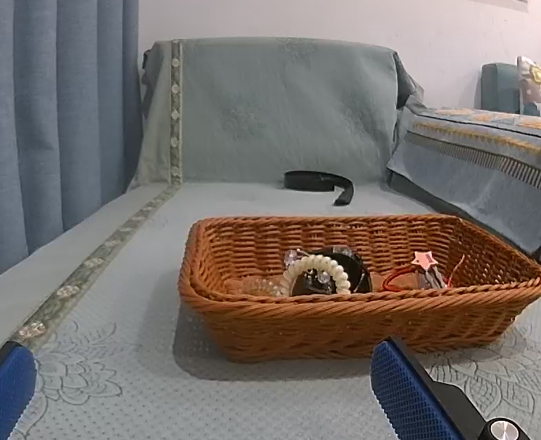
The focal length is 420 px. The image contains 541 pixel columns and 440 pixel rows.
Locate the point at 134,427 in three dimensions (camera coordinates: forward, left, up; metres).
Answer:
(0.210, 0.074, -0.119)

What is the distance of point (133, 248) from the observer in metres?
0.53

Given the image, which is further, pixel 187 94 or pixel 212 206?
pixel 187 94

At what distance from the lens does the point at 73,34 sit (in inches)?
29.82

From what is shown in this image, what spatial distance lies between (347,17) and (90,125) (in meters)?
0.95

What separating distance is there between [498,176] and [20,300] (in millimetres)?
752

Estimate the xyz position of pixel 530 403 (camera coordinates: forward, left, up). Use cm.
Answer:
(22.7, -18.2, -12.0)

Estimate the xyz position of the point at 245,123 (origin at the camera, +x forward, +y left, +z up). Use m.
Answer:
(1.199, 0.069, 0.279)

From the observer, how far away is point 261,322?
25.2 centimetres

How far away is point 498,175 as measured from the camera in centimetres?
68.1

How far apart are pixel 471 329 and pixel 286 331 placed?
14.6 cm

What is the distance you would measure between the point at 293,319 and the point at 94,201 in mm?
775

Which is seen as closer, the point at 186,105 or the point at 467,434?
the point at 467,434

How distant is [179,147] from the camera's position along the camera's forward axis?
1183mm

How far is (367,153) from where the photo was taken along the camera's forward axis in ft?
3.98

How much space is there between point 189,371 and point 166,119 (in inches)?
40.40

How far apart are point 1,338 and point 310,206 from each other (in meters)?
0.63

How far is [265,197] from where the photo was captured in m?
0.94

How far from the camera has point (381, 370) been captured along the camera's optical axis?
0.348ft

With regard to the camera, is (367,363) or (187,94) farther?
(187,94)

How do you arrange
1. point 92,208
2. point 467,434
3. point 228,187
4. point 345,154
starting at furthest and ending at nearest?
point 345,154, point 228,187, point 92,208, point 467,434

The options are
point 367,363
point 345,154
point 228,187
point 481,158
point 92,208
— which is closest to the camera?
point 367,363

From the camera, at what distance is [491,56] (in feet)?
4.52
